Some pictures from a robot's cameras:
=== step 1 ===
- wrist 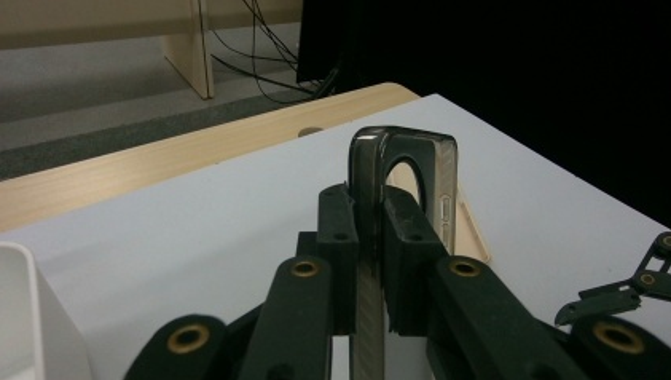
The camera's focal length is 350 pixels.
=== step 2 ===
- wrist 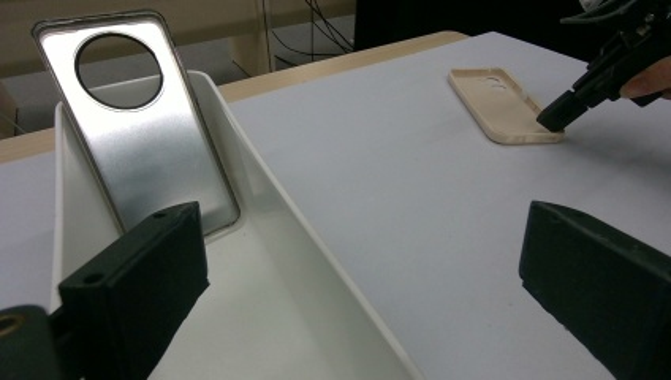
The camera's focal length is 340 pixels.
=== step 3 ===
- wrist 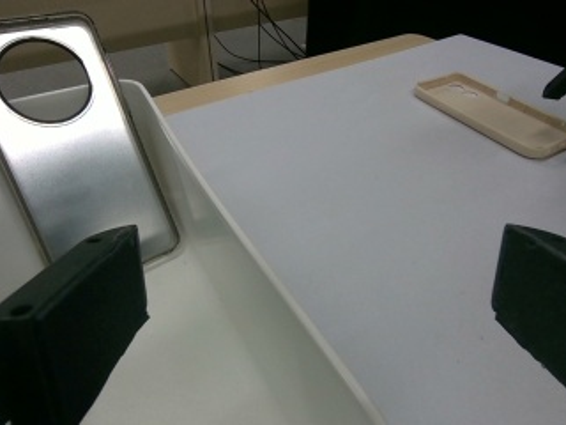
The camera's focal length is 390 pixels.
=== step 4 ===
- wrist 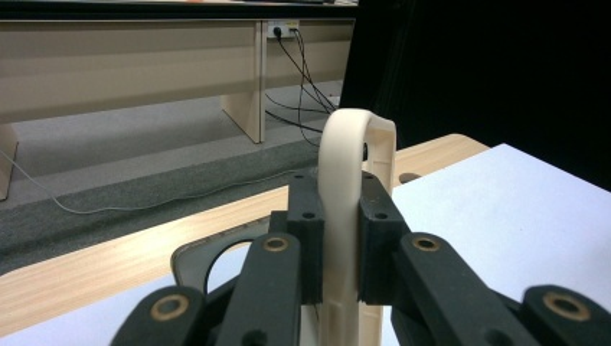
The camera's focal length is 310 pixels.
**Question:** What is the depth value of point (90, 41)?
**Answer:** ~1.20 m

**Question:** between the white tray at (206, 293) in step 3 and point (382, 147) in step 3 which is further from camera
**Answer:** point (382, 147) in step 3

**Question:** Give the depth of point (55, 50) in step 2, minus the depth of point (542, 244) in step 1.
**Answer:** -0.15 m

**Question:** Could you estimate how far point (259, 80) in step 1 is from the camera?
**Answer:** ~1.91 m

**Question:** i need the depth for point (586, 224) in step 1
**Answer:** ~0.39 m

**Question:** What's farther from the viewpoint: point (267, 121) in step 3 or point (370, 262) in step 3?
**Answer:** point (267, 121) in step 3

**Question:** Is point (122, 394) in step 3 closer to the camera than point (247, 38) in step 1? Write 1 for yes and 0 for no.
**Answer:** 1

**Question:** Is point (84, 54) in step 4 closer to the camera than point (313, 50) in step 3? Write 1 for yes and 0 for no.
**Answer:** 1

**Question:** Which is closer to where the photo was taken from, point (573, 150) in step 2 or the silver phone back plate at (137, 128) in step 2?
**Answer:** the silver phone back plate at (137, 128) in step 2

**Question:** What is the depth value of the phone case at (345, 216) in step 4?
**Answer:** ~0.09 m

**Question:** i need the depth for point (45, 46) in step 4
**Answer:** ~1.14 m

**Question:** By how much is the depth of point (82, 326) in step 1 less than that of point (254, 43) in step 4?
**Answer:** 1.27 m

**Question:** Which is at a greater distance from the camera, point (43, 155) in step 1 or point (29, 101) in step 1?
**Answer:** point (29, 101) in step 1

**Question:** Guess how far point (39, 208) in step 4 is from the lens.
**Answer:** ~1.29 m

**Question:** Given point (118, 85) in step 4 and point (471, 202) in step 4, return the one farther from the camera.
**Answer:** point (118, 85) in step 4

